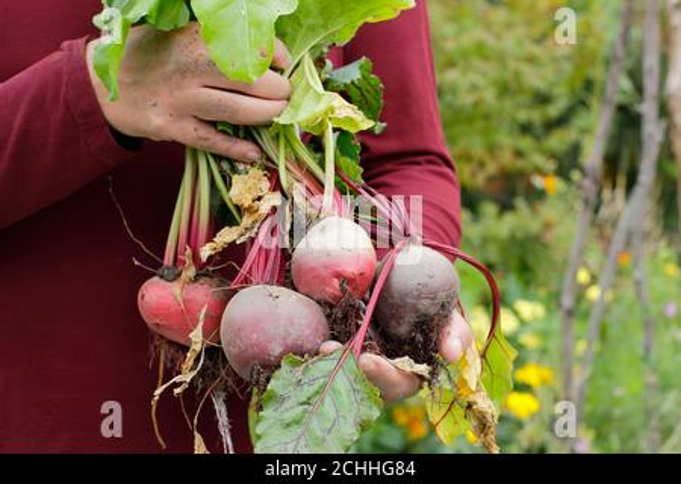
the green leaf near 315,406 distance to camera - 113.2 centimetres
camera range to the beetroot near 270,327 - 114.3 centimetres
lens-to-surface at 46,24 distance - 128.5 centimetres
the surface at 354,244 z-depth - 117.1 centimetres
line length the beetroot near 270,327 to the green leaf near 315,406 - 6.5 centimetres
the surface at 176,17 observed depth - 115.3 centimetres
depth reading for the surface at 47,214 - 129.7 centimetres
